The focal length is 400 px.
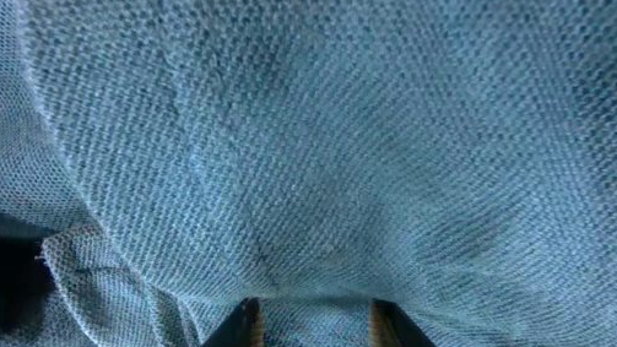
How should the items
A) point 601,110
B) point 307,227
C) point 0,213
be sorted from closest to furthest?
point 601,110
point 307,227
point 0,213

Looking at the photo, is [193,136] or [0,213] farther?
[0,213]

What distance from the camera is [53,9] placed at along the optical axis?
0.221 feet

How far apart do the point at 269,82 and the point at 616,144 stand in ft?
0.188

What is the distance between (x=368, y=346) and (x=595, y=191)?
0.062m

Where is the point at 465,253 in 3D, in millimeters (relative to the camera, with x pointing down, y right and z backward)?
(16, 31, -78)

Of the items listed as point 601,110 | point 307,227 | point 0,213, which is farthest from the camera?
point 0,213

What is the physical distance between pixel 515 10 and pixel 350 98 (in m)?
0.028

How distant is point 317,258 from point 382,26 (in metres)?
0.048

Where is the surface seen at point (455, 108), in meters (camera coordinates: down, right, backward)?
(-0.011, 0.025, -0.065)

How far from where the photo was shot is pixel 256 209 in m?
0.078

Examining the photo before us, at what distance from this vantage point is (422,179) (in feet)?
0.242

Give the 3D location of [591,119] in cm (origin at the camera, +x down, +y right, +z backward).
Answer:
(-0.9, 4.5, -6.1)

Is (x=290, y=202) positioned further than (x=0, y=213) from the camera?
No

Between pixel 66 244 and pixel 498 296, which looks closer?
pixel 498 296

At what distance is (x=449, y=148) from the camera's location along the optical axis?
0.227ft

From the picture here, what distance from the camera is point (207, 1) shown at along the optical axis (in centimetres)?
6.3

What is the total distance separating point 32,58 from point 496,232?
89 mm

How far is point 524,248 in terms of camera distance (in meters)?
0.073

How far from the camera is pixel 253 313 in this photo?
8.3 centimetres

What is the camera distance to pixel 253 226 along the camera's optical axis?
3.11 inches

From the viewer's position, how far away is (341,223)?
0.081 m

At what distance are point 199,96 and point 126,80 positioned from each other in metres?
0.014
